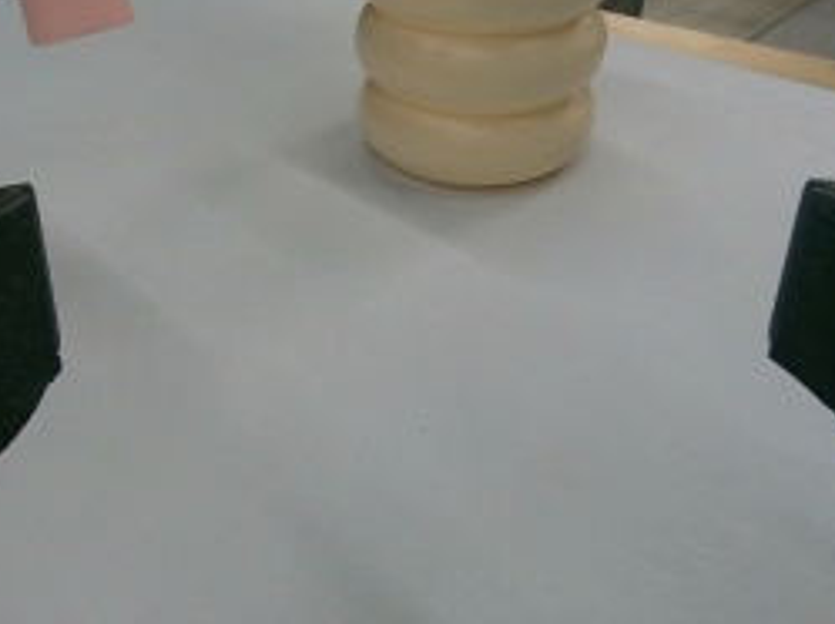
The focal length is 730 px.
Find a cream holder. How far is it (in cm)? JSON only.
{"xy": [487, 35], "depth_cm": 26.5}
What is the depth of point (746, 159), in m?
0.32
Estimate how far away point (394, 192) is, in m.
0.30
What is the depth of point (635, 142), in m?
0.33
